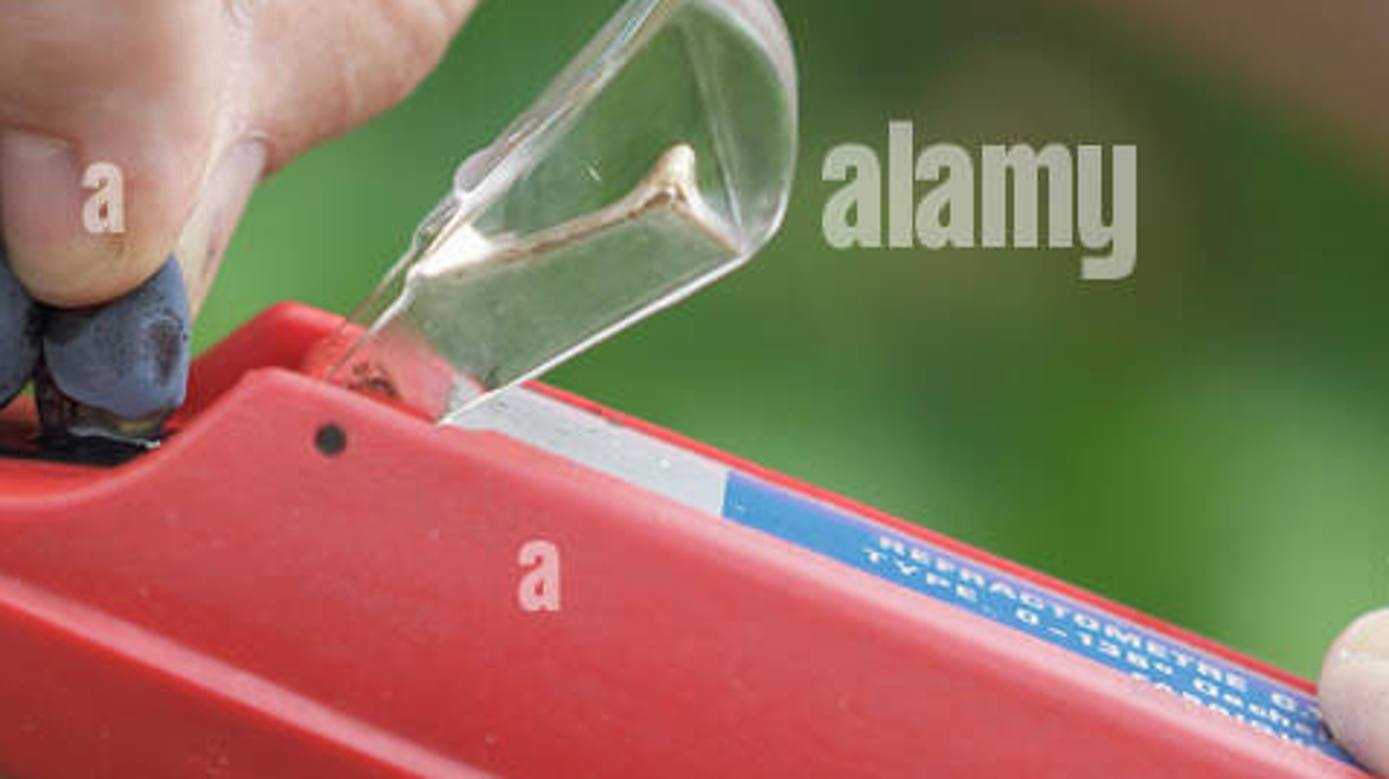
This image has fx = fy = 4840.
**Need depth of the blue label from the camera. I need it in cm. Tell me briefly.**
The blue label has a depth from the camera of 32.8 cm.

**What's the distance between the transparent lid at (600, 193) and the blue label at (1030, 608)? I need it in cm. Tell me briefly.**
Straight-line distance, the transparent lid at (600, 193) to the blue label at (1030, 608): 4.2 cm.

